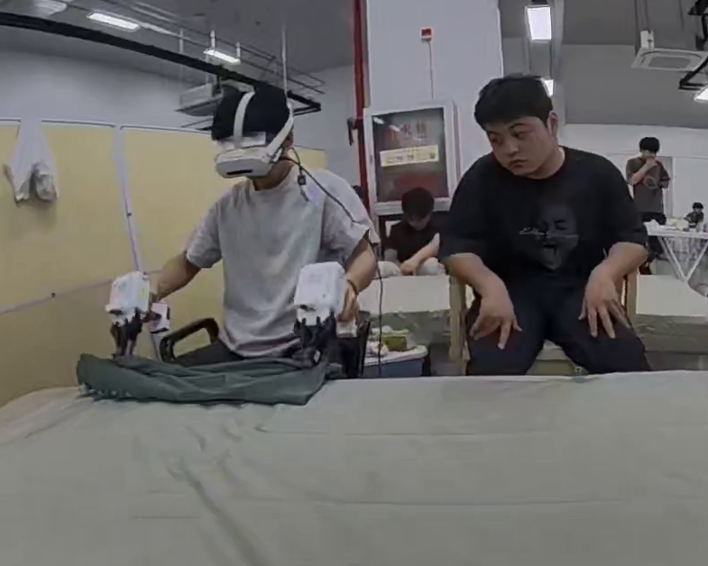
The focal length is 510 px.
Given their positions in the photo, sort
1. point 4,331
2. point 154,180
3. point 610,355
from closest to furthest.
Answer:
point 610,355, point 4,331, point 154,180

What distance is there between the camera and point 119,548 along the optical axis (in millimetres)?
529

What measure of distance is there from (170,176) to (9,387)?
1.248 metres

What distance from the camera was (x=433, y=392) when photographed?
0.952m

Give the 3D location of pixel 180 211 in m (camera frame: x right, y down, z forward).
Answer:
(-0.832, -0.367, 2.424)

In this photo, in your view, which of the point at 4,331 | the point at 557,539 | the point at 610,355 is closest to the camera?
the point at 557,539

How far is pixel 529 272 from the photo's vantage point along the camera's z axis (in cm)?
143.3

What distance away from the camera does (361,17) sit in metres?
4.234

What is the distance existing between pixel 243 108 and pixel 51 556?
108.7cm

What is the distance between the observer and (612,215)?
1331 millimetres

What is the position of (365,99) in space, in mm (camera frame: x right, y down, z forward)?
(57, -1575, 4287)

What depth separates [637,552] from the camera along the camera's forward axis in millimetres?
402

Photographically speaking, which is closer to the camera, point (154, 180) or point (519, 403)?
point (519, 403)

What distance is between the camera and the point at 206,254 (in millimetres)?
1603

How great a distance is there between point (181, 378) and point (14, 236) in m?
0.995

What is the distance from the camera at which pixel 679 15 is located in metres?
7.510

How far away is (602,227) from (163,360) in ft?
4.213

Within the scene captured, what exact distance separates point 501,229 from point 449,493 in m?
0.974

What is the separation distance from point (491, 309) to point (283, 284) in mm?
588

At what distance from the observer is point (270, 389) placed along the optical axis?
3.354 feet

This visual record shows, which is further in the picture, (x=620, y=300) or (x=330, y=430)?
(x=620, y=300)

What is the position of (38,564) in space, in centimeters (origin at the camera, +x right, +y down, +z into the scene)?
(-41.2, 31.4, 50.2)

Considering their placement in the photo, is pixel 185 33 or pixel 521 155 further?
pixel 185 33
